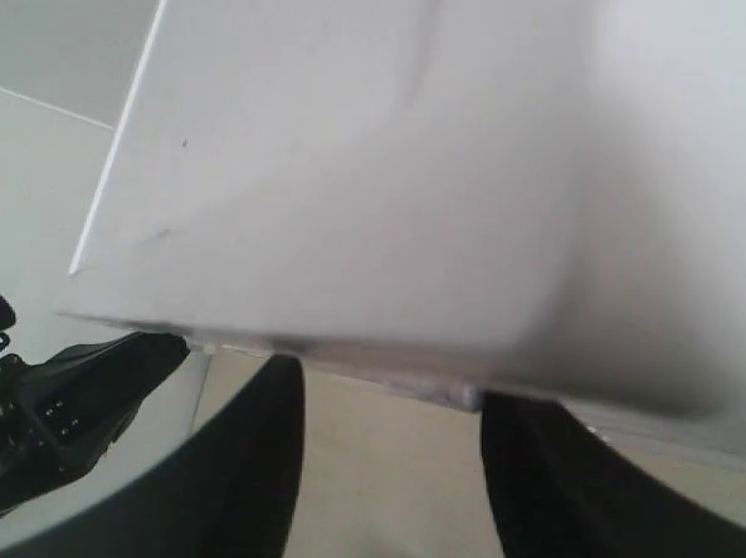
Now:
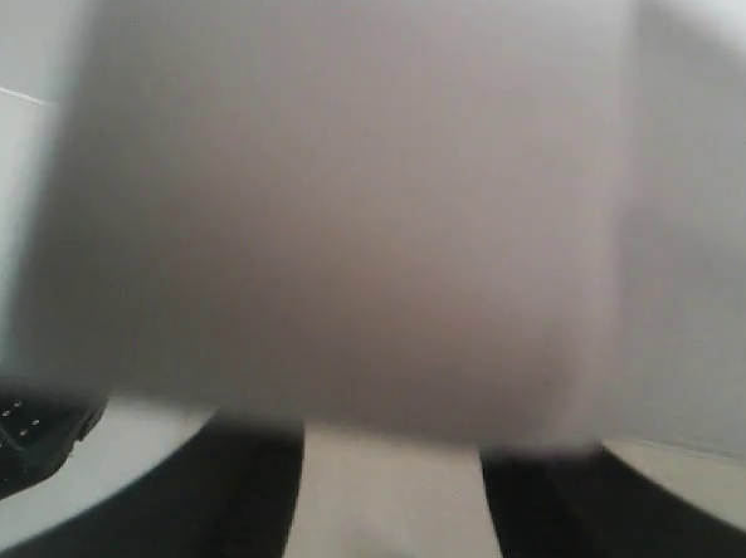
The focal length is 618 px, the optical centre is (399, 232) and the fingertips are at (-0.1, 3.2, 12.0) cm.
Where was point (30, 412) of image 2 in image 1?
[71, 412]
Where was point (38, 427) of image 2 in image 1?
[76, 428]
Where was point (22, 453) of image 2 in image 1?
[61, 451]
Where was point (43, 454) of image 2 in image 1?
[81, 453]
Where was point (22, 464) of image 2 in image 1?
[59, 462]
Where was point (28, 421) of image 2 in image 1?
[68, 421]
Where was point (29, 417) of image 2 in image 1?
[69, 417]
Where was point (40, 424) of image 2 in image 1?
[79, 424]
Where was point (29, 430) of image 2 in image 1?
[69, 430]
